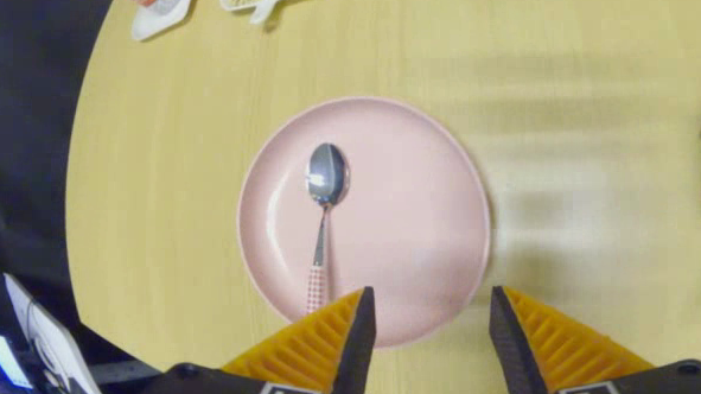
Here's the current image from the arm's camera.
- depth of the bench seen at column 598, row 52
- 0.228m from the camera.
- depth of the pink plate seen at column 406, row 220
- 0.283m from the camera.
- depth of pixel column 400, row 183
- 0.285m from the camera.
